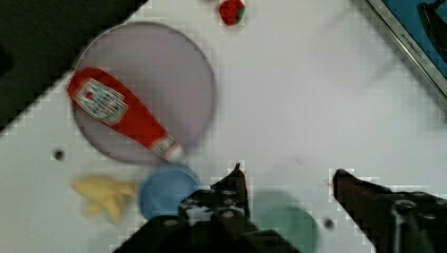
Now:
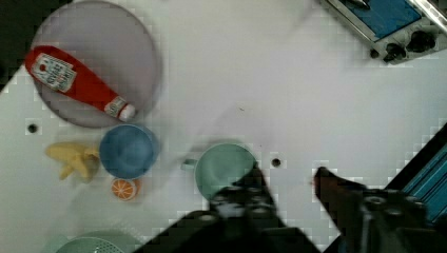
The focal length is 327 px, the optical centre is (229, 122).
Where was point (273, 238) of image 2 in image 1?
on the gripper
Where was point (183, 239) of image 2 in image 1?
on the gripper
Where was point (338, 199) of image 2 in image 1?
on the gripper
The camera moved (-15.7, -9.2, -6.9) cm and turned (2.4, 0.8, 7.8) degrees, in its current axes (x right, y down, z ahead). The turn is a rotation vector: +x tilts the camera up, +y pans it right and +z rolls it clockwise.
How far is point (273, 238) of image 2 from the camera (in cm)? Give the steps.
Same point in image 1: it moves with the camera, so can't triangulate
Estimated depth ≈ 8.4 cm
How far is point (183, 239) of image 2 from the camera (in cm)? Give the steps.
Same point in image 1: it moves with the camera, so can't triangulate
Estimated depth ≈ 9.3 cm
